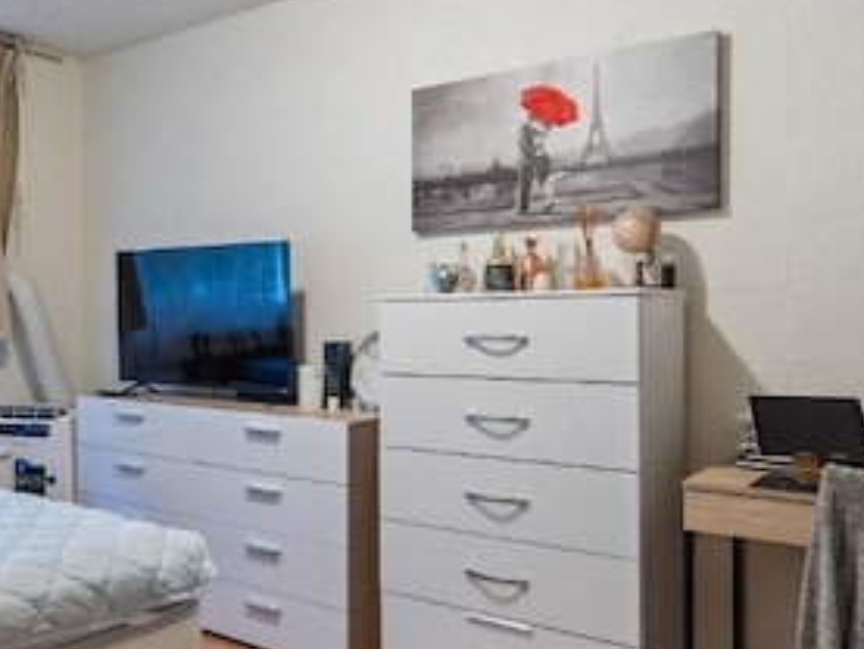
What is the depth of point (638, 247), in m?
2.38
